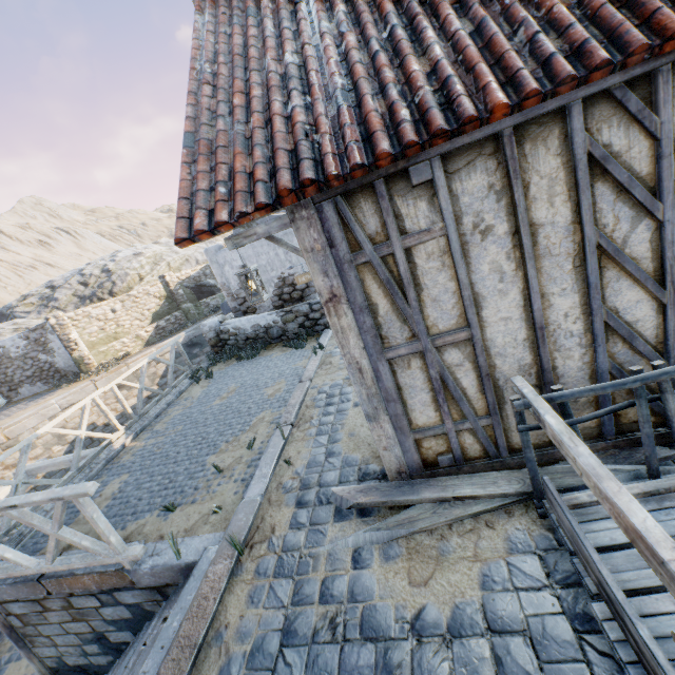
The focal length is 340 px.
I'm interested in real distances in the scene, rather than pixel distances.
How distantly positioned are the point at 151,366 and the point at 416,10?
665 inches

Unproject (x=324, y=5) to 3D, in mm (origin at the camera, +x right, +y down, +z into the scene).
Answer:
(-131, -3286, 3344)

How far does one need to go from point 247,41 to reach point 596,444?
5.24 m

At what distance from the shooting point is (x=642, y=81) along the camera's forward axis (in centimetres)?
208

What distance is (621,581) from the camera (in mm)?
2080

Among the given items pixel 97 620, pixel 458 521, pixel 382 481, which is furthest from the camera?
pixel 97 620

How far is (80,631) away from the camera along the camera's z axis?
467 cm

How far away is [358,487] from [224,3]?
591 cm

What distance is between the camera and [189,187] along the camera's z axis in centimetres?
293

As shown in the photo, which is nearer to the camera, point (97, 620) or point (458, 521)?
point (458, 521)

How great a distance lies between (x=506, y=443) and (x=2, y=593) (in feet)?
21.2

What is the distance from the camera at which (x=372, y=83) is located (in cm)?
263

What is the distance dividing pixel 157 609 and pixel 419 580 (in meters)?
3.60

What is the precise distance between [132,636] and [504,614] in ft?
16.4

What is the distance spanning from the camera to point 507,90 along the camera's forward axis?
214 centimetres

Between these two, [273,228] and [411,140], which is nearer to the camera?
[411,140]

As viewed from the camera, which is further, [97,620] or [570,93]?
[97,620]

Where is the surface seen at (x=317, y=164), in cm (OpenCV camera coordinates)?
(-14, -128, 250)

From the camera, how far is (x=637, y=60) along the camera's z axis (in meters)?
1.96

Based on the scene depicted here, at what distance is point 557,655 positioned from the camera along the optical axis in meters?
1.97

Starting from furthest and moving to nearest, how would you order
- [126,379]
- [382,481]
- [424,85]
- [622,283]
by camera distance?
1. [126,379]
2. [382,481]
3. [622,283]
4. [424,85]

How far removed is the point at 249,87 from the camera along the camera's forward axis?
10.4 feet

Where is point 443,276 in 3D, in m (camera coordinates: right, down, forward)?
(0.84, -0.48, 2.68)
